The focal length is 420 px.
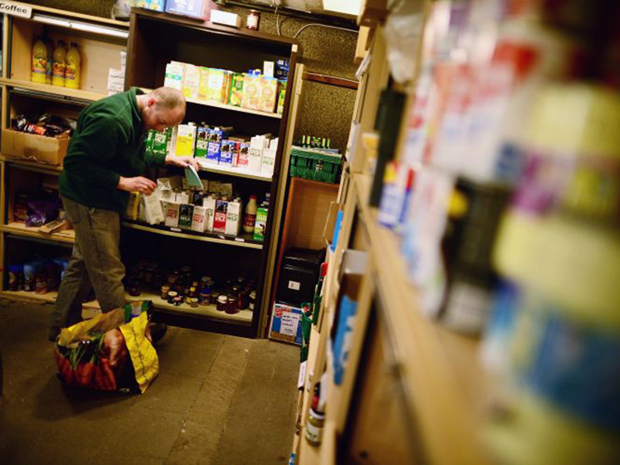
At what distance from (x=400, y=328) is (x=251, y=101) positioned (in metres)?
2.85

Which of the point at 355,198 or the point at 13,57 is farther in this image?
the point at 13,57

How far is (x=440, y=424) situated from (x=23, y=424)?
270 centimetres

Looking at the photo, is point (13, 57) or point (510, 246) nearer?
point (510, 246)

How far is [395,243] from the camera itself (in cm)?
63

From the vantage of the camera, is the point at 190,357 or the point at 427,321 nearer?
the point at 427,321

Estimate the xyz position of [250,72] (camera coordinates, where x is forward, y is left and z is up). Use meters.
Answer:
(3.08, 0.44, 1.18)

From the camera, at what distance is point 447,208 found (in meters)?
0.43

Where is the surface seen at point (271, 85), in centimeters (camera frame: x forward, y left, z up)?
(300, 28, 106)

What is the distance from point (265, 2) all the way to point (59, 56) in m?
1.68

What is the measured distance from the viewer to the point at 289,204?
325 centimetres

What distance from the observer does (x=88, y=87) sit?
3.48 m

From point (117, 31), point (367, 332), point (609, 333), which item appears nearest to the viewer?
point (609, 333)

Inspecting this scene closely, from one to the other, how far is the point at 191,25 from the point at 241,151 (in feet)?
2.99

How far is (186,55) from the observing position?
3.39 metres

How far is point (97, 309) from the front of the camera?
3.36 metres

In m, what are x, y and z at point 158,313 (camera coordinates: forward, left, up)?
(3.37, 1.23, -0.66)

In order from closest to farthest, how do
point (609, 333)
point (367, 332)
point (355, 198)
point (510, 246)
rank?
point (609, 333) < point (510, 246) < point (367, 332) < point (355, 198)

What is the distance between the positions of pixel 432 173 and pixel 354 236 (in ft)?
2.72

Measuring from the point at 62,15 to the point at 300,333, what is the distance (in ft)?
9.76

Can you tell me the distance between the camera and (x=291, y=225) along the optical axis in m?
3.55

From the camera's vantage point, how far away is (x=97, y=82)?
3488mm

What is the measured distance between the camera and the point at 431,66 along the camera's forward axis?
0.60 metres
